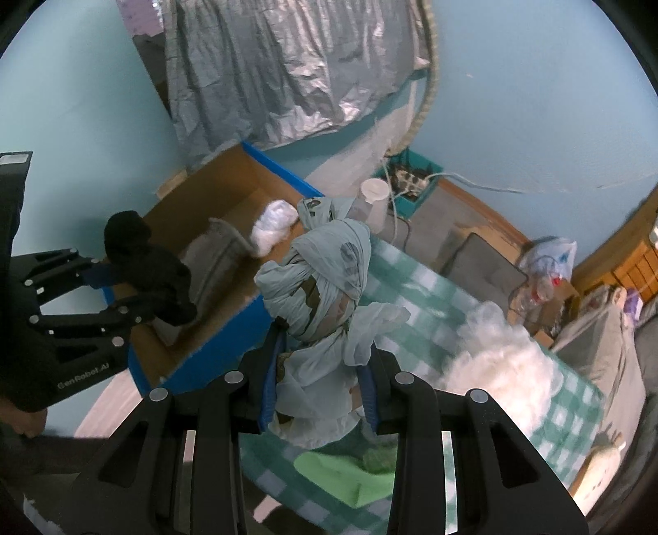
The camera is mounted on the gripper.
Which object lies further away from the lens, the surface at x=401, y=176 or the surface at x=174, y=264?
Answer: The surface at x=401, y=176
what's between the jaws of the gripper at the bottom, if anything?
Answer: a bunched-up pale cloth
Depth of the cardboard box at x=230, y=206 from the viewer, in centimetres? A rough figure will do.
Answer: Roughly 42 cm
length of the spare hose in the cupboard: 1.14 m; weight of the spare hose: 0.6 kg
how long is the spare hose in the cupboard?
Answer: the spare hose is 1.14 m long.
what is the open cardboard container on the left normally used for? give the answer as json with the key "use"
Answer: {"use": "storing or carrying things"}
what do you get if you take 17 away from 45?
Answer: 45 minus 17 is 28.
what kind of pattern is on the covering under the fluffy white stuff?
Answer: green and white checks
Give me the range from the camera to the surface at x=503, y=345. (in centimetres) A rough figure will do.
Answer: Roughly 19 cm
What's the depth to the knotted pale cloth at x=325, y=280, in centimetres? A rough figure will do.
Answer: Roughly 10 cm
